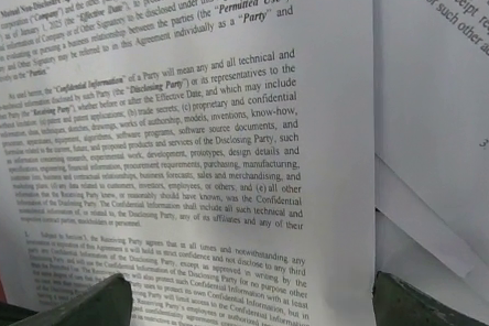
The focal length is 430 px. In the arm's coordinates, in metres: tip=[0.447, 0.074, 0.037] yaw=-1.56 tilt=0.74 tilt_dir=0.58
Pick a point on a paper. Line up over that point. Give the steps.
Paper: pixel (161, 108)
Going straight down, the gripper lands at: (275, 265)
Offset right in the picture ~ -0.047 m
Offset up in the picture ~ 0.058 m
Picture right, in the arm's axes = (cos(yaw), sin(yaw)) = (cos(-1.56), sin(-1.56)) = (0.011, -1.000)
Picture up, in the arm's axes = (-sin(yaw), cos(yaw)) = (1.000, 0.011)
Move = offset right * picture right + offset up * picture up = -0.047 * (0.011, -1.000) + 0.058 * (1.000, 0.011) = (0.057, 0.048) m
New position = tip + move = (0.447, 0.074) + (0.057, 0.048) = (0.504, 0.122) m
Length of the move = sqrt(0.057**2 + 0.048**2) = 0.075 m
Already lined up (within 0.02 m)? 0.075 >= 0.02, so no
